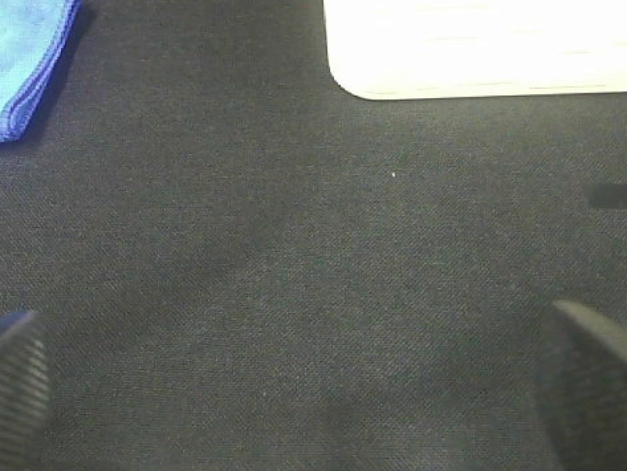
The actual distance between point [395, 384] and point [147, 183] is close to 18.8 cm.
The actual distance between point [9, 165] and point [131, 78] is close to 9.8 cm.
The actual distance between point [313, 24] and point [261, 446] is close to 29.5 cm.
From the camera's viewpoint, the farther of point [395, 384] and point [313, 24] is point [313, 24].
